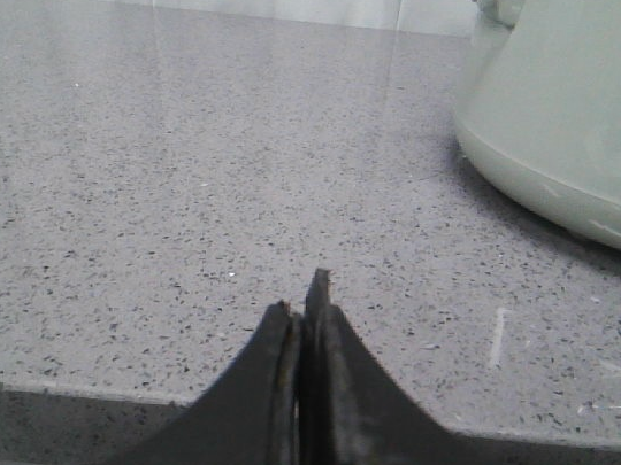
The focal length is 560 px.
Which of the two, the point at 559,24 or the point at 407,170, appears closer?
the point at 559,24

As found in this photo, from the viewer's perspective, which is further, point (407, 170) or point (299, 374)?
point (407, 170)

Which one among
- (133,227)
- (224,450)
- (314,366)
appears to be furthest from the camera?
(133,227)

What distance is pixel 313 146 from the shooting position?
37.6 centimetres

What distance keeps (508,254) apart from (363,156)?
0.125 metres

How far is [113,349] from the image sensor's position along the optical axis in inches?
7.88

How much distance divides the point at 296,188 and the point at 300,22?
0.478 m

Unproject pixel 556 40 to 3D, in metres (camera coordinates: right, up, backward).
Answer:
(0.110, 0.086, -0.252)

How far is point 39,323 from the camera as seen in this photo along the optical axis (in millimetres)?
209

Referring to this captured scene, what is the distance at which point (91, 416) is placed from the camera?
18.6cm

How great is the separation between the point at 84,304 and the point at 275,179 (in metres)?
0.139

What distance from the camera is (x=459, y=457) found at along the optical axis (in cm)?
6.5

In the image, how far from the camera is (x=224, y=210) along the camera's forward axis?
0.291 m

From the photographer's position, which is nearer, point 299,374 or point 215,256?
point 299,374

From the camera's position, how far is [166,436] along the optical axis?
0.068m

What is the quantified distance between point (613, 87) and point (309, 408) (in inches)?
8.01

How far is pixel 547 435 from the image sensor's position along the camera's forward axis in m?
0.184

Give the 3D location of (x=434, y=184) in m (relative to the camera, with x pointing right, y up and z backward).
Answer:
(0.075, 0.029, -0.339)

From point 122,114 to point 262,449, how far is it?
1.216ft

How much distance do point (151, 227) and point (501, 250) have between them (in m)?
0.171

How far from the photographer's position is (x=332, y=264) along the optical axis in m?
0.257

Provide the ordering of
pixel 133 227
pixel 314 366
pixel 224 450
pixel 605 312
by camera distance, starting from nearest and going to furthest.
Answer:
pixel 224 450
pixel 314 366
pixel 605 312
pixel 133 227

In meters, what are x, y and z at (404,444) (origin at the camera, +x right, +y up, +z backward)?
(0.011, -0.025, -0.068)
